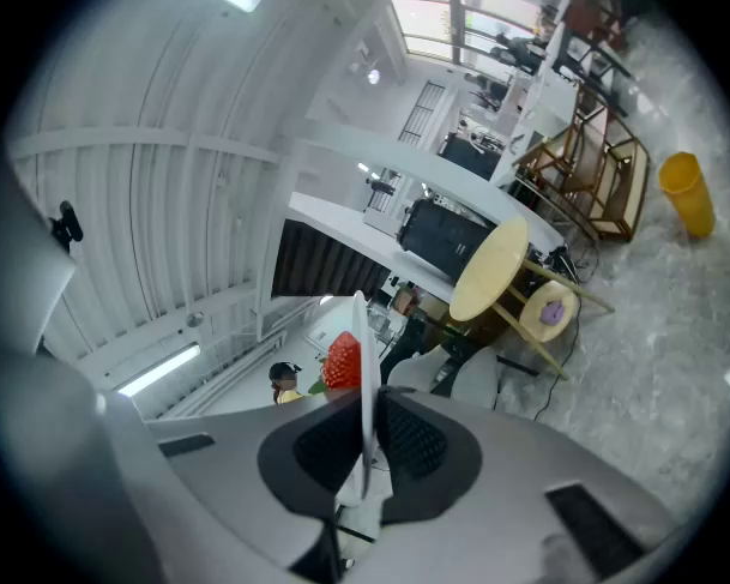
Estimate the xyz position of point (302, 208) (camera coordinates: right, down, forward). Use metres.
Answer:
(-0.806, -1.076, 2.135)

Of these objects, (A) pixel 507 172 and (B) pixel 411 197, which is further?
(B) pixel 411 197

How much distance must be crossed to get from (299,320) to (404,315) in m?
2.82

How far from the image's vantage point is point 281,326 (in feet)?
10.93

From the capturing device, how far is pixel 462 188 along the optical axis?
3.651 feet

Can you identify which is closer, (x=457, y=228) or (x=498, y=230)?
(x=498, y=230)

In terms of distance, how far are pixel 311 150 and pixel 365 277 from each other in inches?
150.02

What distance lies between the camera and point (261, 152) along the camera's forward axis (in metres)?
1.32

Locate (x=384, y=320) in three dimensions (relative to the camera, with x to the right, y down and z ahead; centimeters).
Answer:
(31.1, 47.0, 289.2)

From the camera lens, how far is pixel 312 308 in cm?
445.8

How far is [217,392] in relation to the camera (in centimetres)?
225.5

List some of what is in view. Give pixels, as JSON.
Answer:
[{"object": "strawberry", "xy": [343, 360]}, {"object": "plate", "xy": [367, 374]}]

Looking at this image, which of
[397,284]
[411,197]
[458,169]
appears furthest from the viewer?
[411,197]

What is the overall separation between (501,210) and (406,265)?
100.0 centimetres

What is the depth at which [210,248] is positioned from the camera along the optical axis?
1563 millimetres

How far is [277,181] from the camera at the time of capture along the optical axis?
5.382ft

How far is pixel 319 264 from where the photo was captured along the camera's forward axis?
2998 mm

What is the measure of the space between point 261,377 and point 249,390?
336 mm
